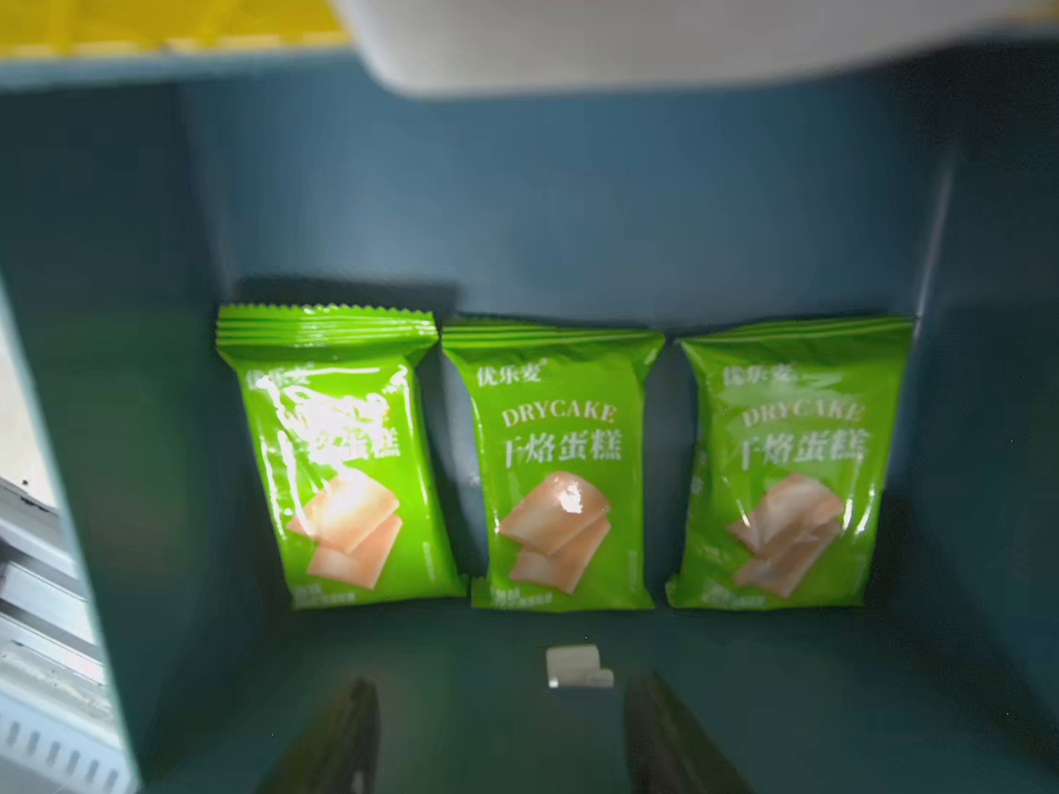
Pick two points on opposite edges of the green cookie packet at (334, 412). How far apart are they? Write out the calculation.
Physical size ≈ 11.1 cm
Opposite edges: (323, 306), (356, 604)
Size in pixels = √((356 − 323)² + (604 − 306)²) = 300 px
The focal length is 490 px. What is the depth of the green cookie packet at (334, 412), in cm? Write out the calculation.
Distance from the camera = focal length × physical size ÷ size in pixels = 490 × 11.1 ÷ 300 = 18.1 cm
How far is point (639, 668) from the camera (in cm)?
17.9
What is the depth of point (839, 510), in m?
0.183
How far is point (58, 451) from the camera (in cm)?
12.5
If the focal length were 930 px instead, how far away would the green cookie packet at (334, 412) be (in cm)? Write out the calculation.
Distance from the camera = focal length × physical size ÷ size in pixels = 930 × 11.1 ÷ 300 = 34.4 cm
